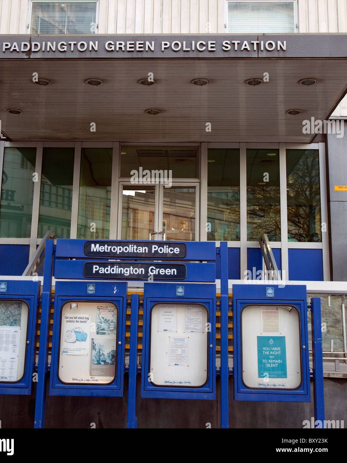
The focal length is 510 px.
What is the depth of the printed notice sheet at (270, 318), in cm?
525.8
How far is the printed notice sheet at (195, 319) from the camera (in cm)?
528.9
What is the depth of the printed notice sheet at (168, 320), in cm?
531.2
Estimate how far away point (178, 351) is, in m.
5.266
